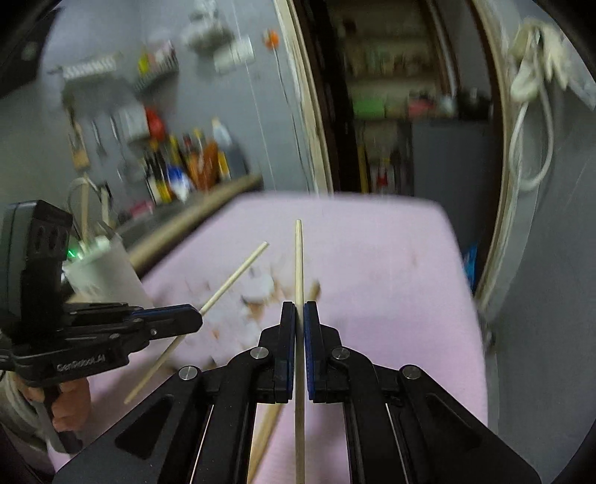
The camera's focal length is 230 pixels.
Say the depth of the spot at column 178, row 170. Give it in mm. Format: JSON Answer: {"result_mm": 813}
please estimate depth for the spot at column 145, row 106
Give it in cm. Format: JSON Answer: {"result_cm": 78.8}
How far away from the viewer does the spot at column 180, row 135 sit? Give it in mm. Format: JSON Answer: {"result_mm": 882}
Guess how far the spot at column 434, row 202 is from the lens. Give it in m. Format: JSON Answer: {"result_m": 0.988}
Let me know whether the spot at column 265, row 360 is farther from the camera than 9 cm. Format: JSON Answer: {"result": false}
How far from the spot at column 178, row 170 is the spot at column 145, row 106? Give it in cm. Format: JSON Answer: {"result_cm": 46.8}
